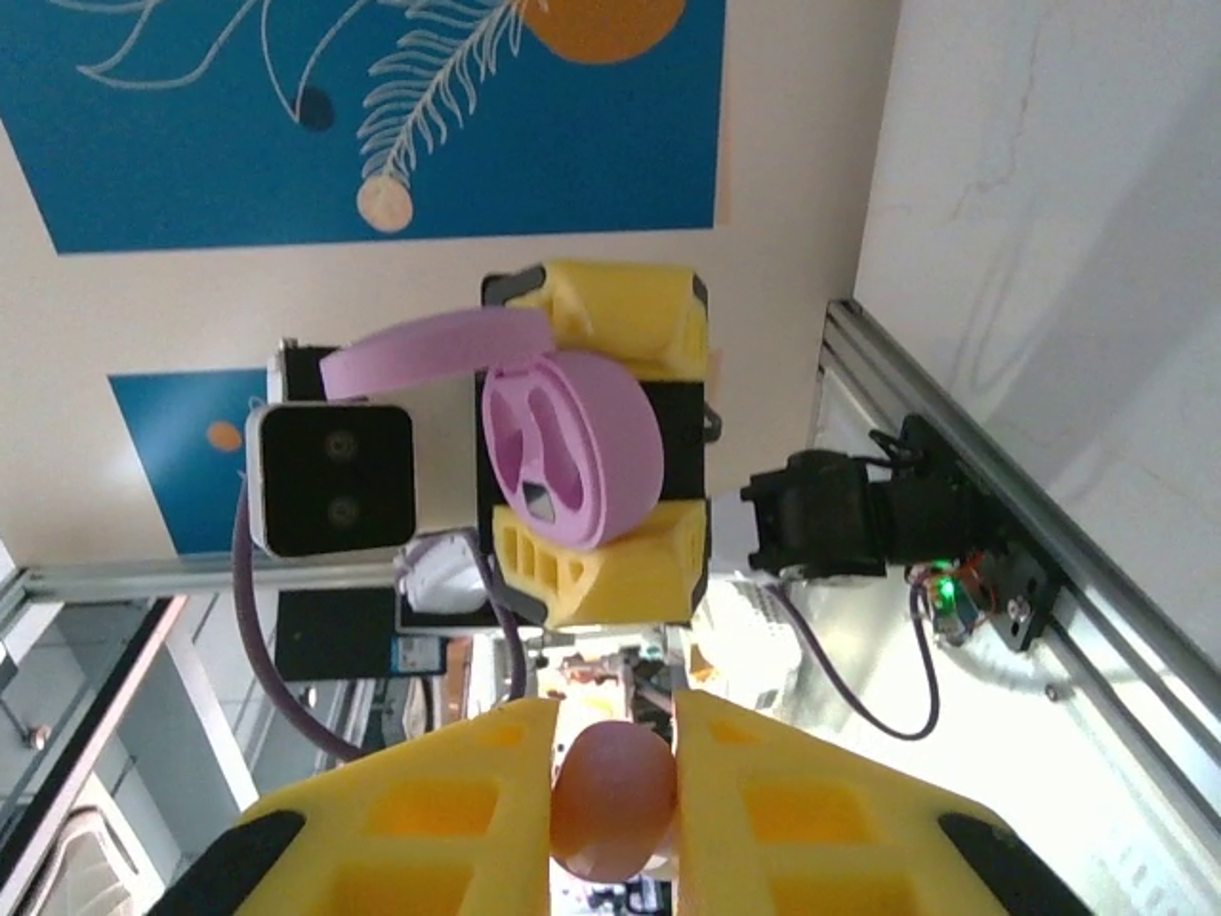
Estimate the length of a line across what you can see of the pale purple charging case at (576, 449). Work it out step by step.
Actual size ≈ 3.7 cm
Opposite edges: (552, 353), (600, 545)
Size in pixels = √((600 − 552)² + (545 − 353)²) = 198 px
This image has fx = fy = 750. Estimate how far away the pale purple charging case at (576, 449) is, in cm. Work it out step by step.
Depth = focal length × actual size ÷ size in pixels = 750 × 3.7 ÷ 198 = 14.0 cm
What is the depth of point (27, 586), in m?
0.868
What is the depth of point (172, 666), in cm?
365.6
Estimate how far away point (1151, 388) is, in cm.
35.5
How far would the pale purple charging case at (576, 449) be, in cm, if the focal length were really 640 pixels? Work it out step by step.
Depth = focal length × actual size ÷ size in pixels = 640 × 3.7 ÷ 198 = 12.0 cm
